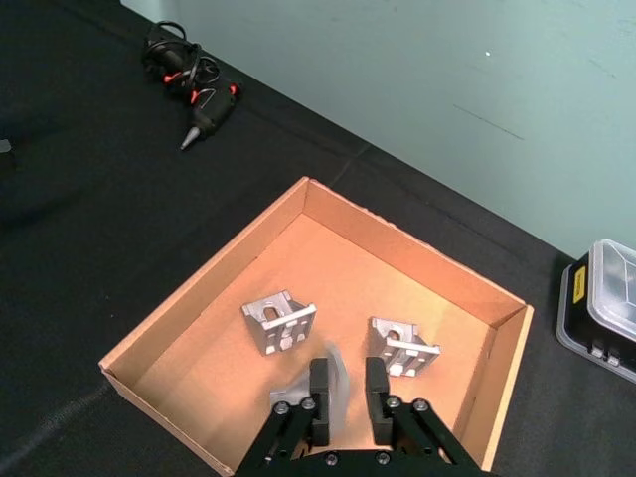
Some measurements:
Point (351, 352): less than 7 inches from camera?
no
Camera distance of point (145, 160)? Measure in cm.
Depth: 35.6 centimetres.
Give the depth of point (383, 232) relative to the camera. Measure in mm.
It's about 313 millimetres away.
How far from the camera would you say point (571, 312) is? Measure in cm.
About 31.1 centimetres.
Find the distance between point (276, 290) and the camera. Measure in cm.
Looks like 29.4 centimetres.
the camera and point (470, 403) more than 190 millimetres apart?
yes
